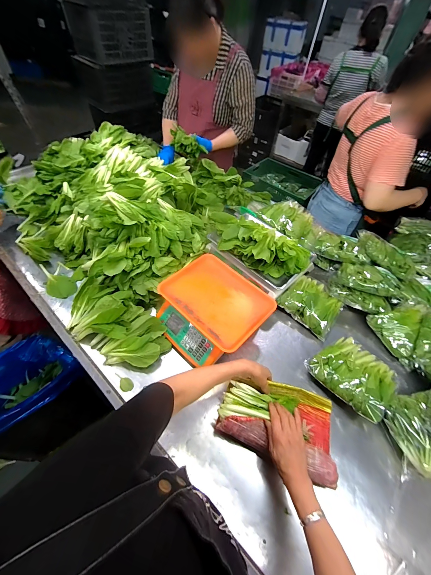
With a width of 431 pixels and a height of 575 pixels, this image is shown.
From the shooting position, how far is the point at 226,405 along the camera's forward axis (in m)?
0.569

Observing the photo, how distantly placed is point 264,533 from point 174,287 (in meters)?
0.591

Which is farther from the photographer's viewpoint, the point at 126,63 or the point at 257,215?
the point at 126,63

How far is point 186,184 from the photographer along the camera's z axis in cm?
88.6

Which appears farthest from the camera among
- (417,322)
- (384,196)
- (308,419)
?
(384,196)

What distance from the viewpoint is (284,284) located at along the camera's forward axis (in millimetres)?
762

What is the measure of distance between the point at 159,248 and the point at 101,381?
42.8 cm

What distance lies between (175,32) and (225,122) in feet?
1.352

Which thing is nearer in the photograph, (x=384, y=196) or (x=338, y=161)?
(x=384, y=196)

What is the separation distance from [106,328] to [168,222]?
409 mm

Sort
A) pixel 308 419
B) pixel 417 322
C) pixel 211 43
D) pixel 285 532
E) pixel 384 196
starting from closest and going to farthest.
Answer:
pixel 285 532
pixel 308 419
pixel 417 322
pixel 384 196
pixel 211 43

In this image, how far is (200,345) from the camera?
2.191 feet

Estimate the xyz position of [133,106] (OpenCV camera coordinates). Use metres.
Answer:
(-0.664, -1.461, 1.925)

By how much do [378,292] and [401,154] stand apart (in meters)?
0.555

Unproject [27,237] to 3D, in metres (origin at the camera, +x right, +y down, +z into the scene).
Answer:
(-0.731, -0.193, 0.924)

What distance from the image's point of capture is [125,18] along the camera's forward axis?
5.198ft

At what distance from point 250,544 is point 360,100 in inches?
59.30

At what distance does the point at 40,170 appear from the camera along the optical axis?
42.36 inches

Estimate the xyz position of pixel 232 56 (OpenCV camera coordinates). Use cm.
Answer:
(7.6, -103.7, 106.9)

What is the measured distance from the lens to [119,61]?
1.687 metres

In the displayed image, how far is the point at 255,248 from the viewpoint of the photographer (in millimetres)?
752

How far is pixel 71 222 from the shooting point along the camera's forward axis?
0.880 m

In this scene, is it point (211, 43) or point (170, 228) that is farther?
point (211, 43)
